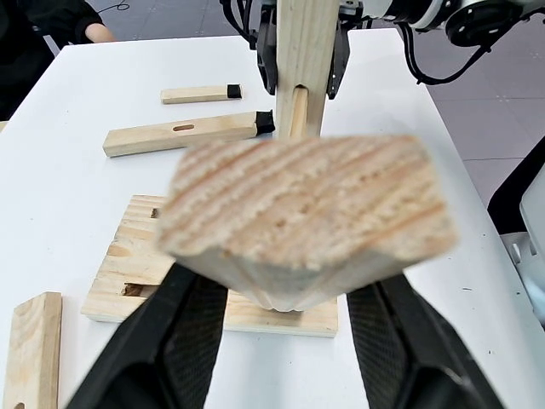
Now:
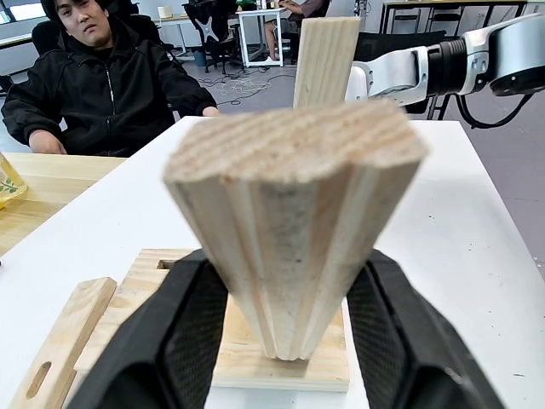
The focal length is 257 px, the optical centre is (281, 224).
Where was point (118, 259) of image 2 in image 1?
[49, 264]
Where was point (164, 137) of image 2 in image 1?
[45, 82]
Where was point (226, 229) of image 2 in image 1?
moved
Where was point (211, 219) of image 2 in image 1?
moved
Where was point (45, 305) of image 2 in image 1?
out of view
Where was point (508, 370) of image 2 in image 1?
[457, 283]
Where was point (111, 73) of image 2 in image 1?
out of view
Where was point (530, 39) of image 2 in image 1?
out of view
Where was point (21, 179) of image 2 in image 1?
out of view
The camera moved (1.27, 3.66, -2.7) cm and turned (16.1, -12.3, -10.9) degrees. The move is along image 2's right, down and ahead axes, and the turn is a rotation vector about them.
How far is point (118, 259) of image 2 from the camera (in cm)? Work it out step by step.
In image 1: (49, 264)
Lens distortion: small
Corrected for the turn = (49, 264) rotated by (-16.1, 12.3, 10.9) degrees = (115, 293)
Parallax in y = 293 - 259 = 34 px
Pixels from centre = 293 - 224 = 69 px
Depth = (focal length * move down - pixels from centre * move ahead) / parallax = (257 * 3.66 - 69 * (-2.7)) / 34 = (940.62 - (-186.3)) / 34 = 1126.92 / 34 = 33.1 cm
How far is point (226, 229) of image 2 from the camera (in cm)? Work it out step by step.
In image 1: it moved, so can't triangulate
Depth by eye: about 5.7 cm
